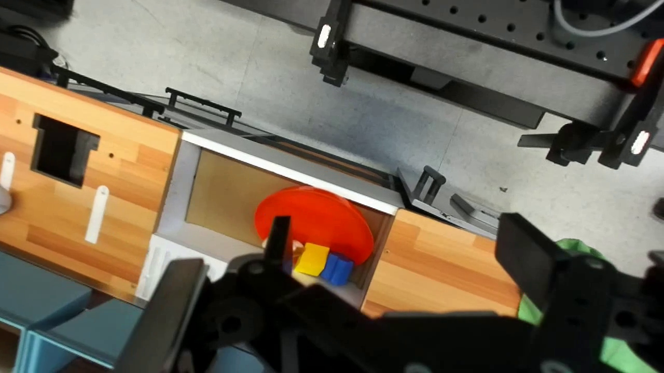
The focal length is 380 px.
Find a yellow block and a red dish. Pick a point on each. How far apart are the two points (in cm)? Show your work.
Yellow block: at (313, 258), depth ≈ 61.7 cm
Red dish: at (321, 220), depth ≈ 59.6 cm
Gap across the image ≈ 6.5 cm
Depth gap = 61.7 - 59.6 = 2.1 cm
Distance = sqrt(gap across the image^2 + depth gap^2) = sqrt(6.5^2 + 2.1^2) = 6.8 cm
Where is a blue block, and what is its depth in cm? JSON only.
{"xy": [337, 270], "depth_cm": 60.3}
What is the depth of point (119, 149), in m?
0.59
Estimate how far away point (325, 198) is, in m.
0.57
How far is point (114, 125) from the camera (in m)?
0.59
